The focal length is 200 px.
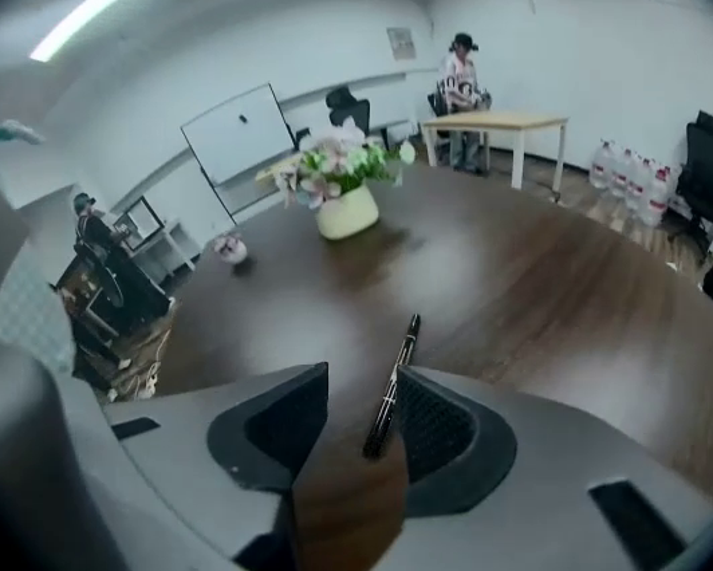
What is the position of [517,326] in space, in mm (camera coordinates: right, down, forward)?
(164, 45, 173)

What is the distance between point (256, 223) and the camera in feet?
2.071

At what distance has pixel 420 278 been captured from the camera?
10.30 inches

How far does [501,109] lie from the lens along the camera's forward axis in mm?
1898

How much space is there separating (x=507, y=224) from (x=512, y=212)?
45 mm

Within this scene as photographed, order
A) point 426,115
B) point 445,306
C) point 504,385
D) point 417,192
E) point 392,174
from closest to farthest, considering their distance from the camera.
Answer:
point 504,385, point 445,306, point 392,174, point 417,192, point 426,115

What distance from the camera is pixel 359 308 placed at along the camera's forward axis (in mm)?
259

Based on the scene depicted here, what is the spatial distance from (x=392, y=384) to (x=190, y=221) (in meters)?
3.613

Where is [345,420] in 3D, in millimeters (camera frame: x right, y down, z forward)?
(-11, 126, 172)

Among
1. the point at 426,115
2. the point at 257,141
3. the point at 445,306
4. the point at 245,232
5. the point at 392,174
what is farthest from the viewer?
the point at 426,115

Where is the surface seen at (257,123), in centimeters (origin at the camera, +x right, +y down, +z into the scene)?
(-124.4, -196.7, 192.6)

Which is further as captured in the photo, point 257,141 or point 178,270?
point 178,270

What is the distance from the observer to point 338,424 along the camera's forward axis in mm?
171

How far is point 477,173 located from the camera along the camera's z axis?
79.96 inches

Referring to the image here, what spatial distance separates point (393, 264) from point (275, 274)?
0.225 metres

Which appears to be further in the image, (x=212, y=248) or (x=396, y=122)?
(x=396, y=122)

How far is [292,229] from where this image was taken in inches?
19.34

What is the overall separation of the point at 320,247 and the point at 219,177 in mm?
2780

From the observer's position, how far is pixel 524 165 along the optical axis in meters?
1.919

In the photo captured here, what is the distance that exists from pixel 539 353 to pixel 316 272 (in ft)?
1.041

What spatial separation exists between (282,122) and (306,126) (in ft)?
1.429

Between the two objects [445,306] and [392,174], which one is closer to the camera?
[445,306]

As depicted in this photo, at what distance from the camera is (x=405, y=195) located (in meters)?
0.438
